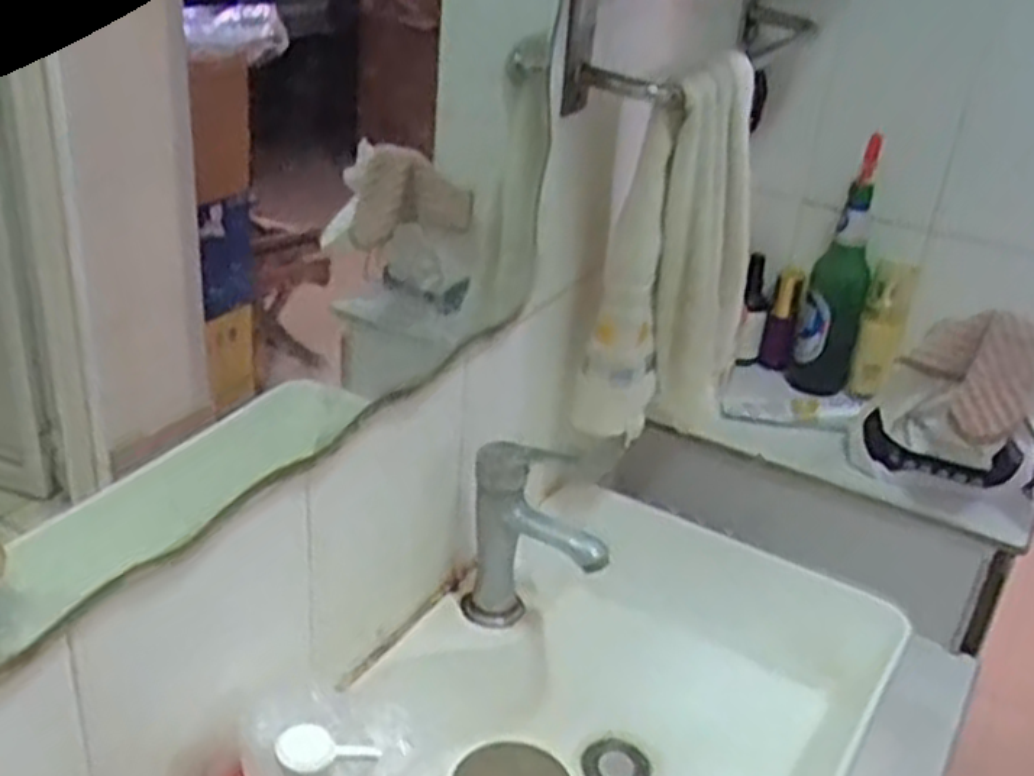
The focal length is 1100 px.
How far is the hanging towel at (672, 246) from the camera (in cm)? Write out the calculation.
Edges: (728, 50), (635, 438)
True span ≈ 37.1 cm
Span in pixels = √((728 − 635)² + (438 − 50)²) = 399 px
Depth = focal length × true span / span in pixels = 1100 × 37.1 / 399 = 102.3 cm
